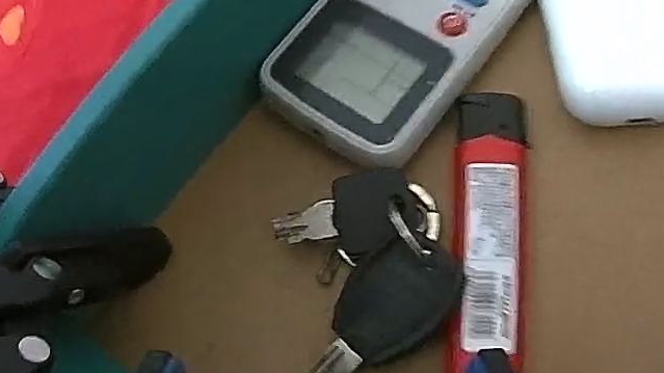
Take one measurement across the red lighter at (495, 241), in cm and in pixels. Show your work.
Physical span ≈ 1.9 cm
Edges: (453, 240), (525, 243)
Span in pixels = √((525 − 453)² + (243 − 240)²) = 72 px
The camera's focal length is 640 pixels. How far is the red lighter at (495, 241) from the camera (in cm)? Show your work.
Distance from the camera = focal length × physical span ÷ span in pixels = 640 × 1.9 ÷ 72 = 16.9 cm
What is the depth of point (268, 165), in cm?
19.7
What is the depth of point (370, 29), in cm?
18.7
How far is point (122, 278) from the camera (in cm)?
17.0
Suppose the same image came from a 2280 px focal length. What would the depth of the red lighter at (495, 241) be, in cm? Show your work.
Distance from the camera = focal length × physical span ÷ span in pixels = 2280 × 1.9 ÷ 72 = 60.2 cm
